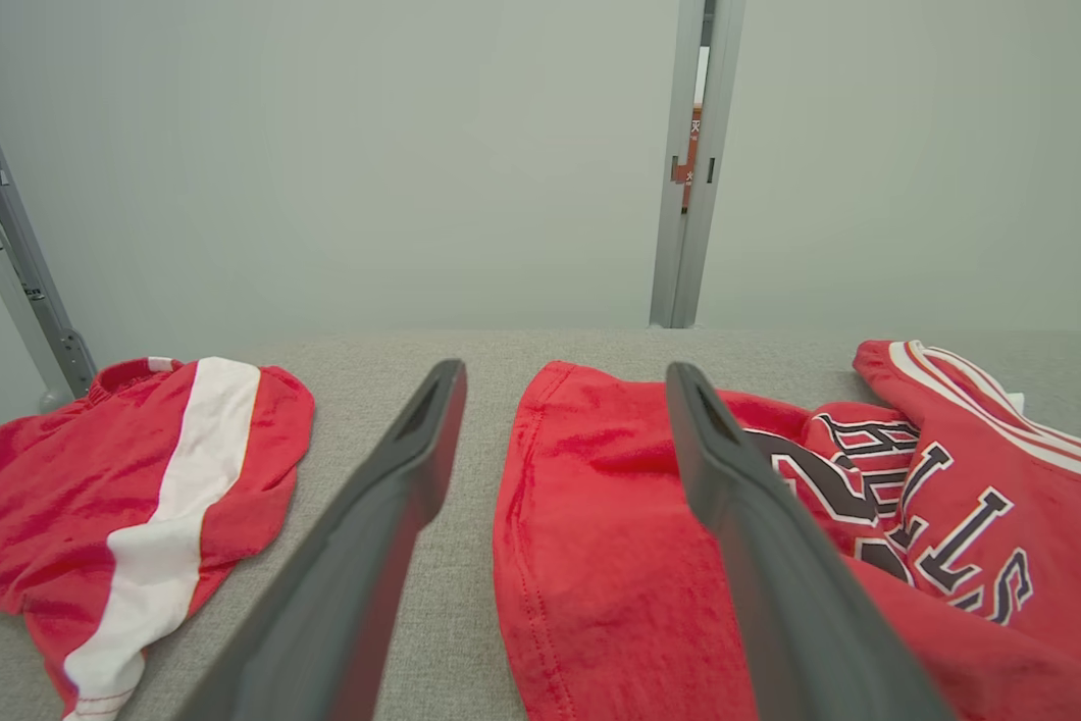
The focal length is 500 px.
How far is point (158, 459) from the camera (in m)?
0.278
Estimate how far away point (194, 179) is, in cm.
70.6
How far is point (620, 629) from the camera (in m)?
0.190
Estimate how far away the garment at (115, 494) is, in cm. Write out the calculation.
True size ≈ 17.4 cm
Opposite edges: (11, 613), (232, 362)
Size in the image = √((232 − 11)² + (613 − 362)²) = 334 px
Distance from the camera = focal length × true size ÷ size in the image = 500 × 17.4 ÷ 334 = 26.0 cm
